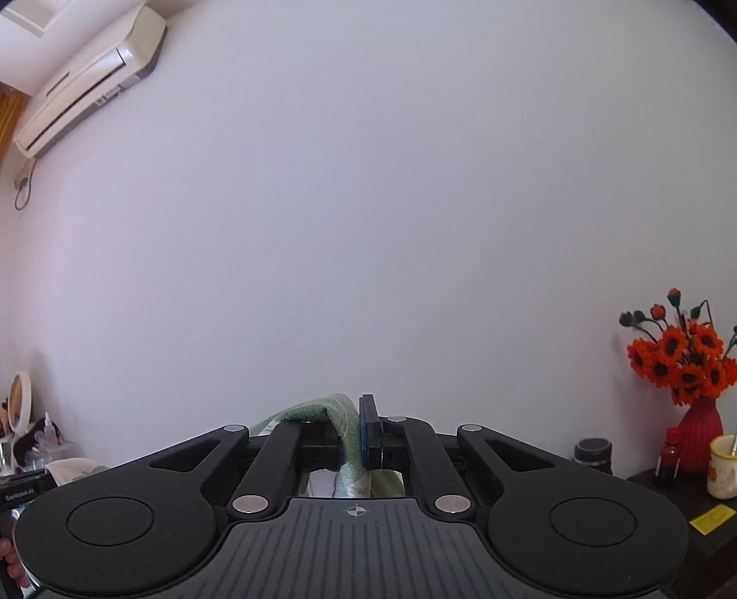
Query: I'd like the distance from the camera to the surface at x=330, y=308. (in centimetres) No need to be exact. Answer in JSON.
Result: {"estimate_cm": 58}
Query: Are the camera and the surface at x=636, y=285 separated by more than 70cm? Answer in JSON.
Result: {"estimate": false}
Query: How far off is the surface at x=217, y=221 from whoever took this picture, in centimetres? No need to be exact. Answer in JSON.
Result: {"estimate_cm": 60}
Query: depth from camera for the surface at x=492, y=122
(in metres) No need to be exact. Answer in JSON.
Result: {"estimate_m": 0.47}
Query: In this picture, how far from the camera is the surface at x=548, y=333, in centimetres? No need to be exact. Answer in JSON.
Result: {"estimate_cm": 51}
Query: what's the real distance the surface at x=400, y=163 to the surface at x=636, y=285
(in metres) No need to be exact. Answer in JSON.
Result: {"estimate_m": 0.47}
